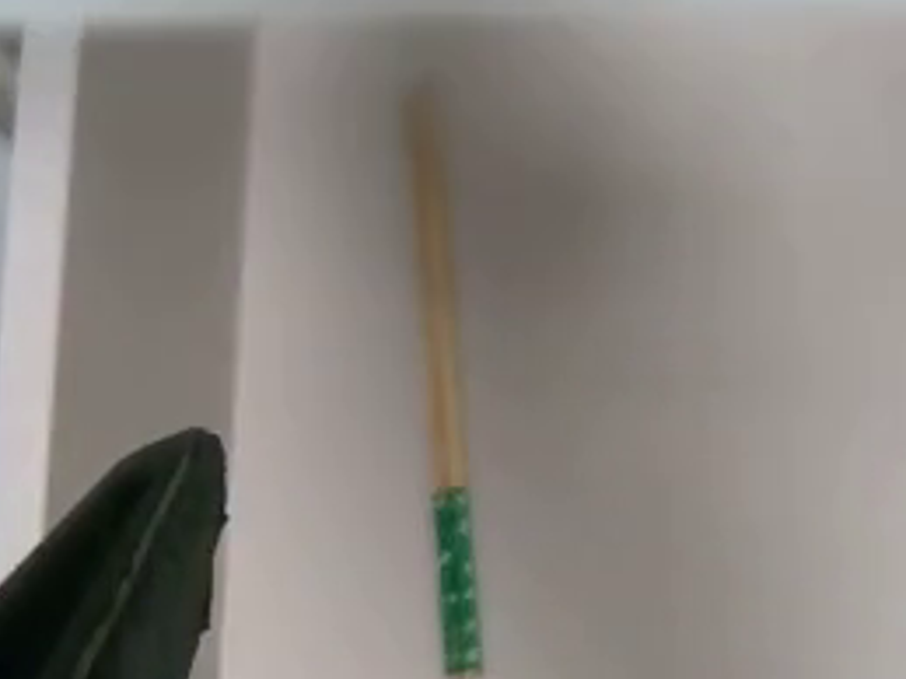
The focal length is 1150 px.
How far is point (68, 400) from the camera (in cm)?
32.7
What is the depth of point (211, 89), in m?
0.426
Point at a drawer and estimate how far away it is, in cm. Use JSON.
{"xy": [127, 397], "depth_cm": 36.3}
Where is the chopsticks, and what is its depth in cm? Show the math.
Pixel: (449, 397)
Opposite edges: (420, 89), (464, 678)
Size in pixels = sqrt((464 - 420)^2 + (678 - 89)^2) = 591 px
True size ≈ 23.8 cm
Depth = focal length * true size / size in pixels = 1150 * 23.8 / 591 = 46.3 cm
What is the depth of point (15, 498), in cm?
31.1
